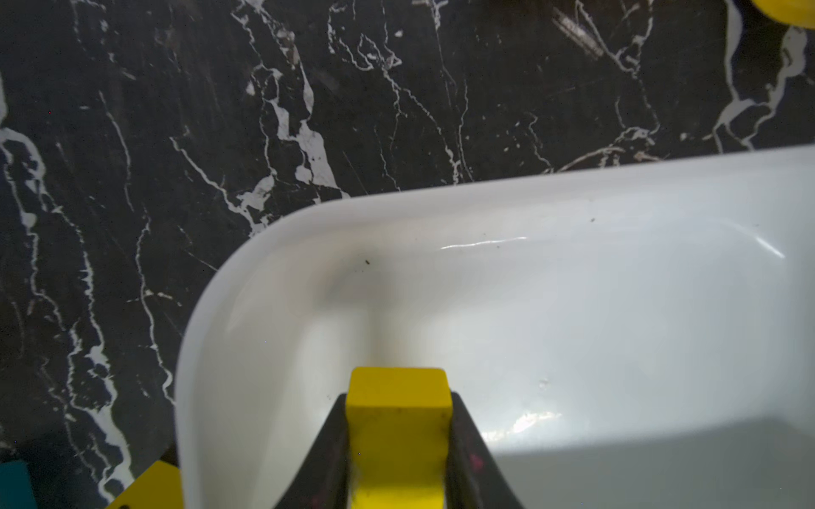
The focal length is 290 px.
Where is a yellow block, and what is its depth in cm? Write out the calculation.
Location: (397, 401)
Opposite edges: (349, 438), (448, 438)
Size in pixels = 448 - 349 = 99 px
Physical size ≈ 2.6 cm
Depth = focal length * physical size / size in pixels = 290 * 2.6 / 99 = 7.6 cm
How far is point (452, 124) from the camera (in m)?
0.13
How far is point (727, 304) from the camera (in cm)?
12.7
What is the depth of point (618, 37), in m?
0.13
